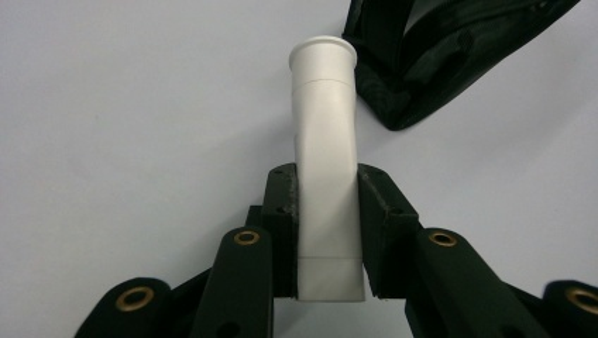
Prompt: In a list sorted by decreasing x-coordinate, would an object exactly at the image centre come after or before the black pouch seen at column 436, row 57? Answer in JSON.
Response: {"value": "after"}

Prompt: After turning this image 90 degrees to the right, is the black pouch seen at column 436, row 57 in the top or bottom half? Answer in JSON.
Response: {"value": "bottom"}

